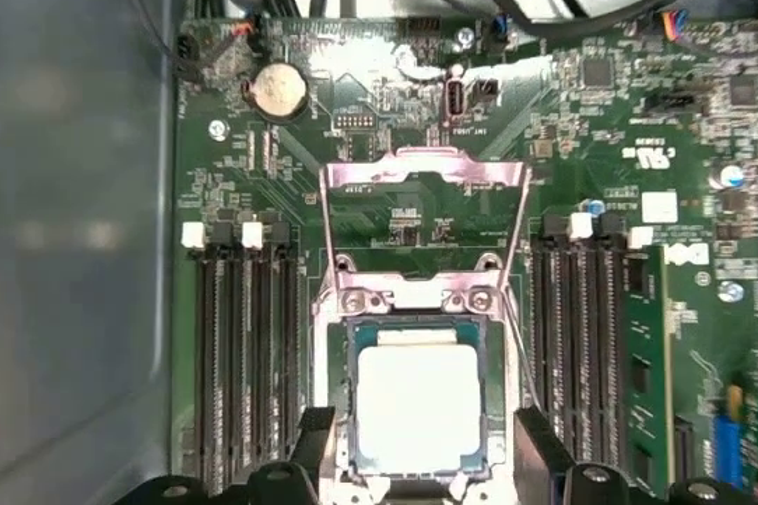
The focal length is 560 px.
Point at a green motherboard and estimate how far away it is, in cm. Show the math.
Pixel: (652, 148)
Edges: (506, 446), (510, 28)
Span in the image = sqrt((510 - 506)**2 + (446 - 28)**2) = 418 px
Actual span ~ 15.8 cm
Depth = focal length * actual span / span in the image = 560 * 15.8 / 418 = 21.2 cm
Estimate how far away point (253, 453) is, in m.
0.20
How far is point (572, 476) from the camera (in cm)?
10.2
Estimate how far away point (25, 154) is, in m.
0.13
